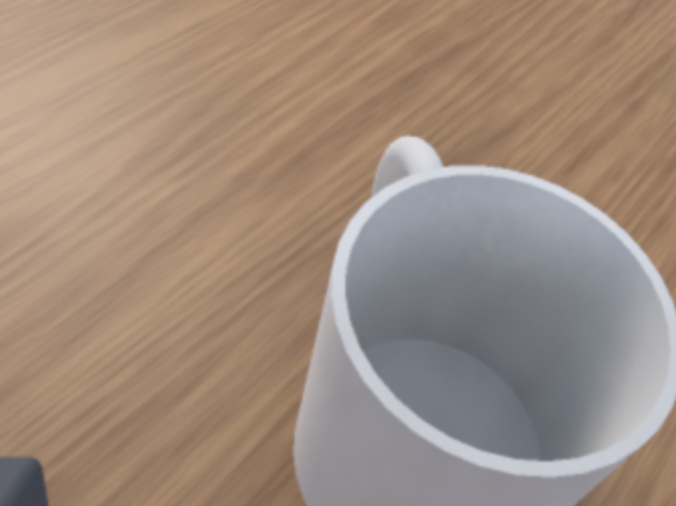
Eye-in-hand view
From where the picture was taken, the mug near (479, 359) is about 26.0 centimeters away.
From where the picture was taken, point (354, 240) is about 17.5 centimeters away.
From where the picture was taken, point (370, 144) is about 32.1 centimeters away.
From where the picture was taken, point (39, 371) is about 24.1 centimeters away.
From where the picture was taken, point (477, 93) is about 35.0 centimeters away.
From where the picture was taken, point (156, 430) is about 23.5 centimeters away.
In this image, the depth of point (350, 353) is roughly 15.7 centimeters.
The straight-line distance between the mug near (479, 359) and point (354, 240) is 10.4 centimeters.
